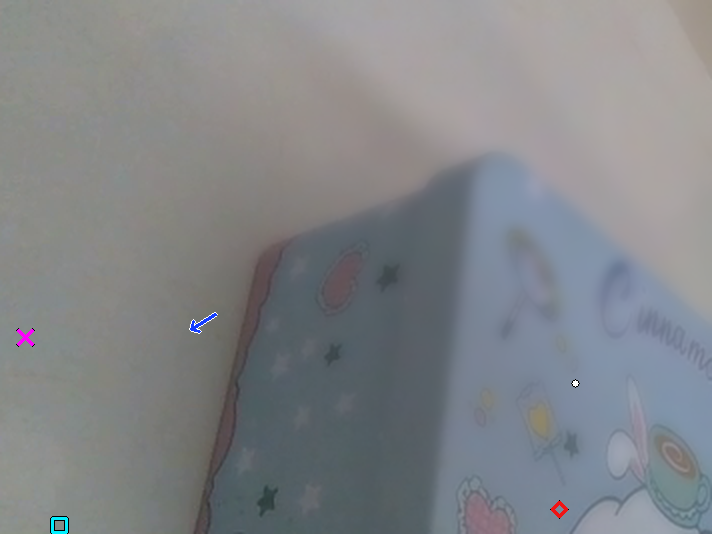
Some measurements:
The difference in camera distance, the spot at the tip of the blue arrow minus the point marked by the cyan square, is 3.2 centimetres.
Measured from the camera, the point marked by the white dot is 16.8 centimetres away.
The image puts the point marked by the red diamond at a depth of 15.5 centimetres.
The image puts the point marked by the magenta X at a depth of 16.6 centimetres.
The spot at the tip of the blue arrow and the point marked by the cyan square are 5.3 centimetres apart.
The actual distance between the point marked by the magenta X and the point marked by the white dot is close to 11.6 centimetres.
